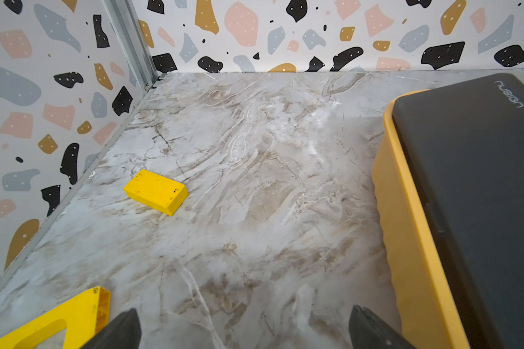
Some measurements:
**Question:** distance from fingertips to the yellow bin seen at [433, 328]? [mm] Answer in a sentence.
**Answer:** Right now, the yellow bin is 88 millimeters from the gripper tips.

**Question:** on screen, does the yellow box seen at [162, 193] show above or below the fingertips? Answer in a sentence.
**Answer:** The yellow box seen at [162, 193] appears above the fingertips in the 2D image.

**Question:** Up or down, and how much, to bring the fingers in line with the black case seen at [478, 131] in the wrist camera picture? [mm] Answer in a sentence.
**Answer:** Relative to where the jaws point in the wrist view, the black case seen at [478, 131] is 62 millimeters up.

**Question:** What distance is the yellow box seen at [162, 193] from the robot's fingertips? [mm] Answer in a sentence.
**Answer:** The yellow box seen at [162, 193] lies roughly 159 millimeters from the fingertips.

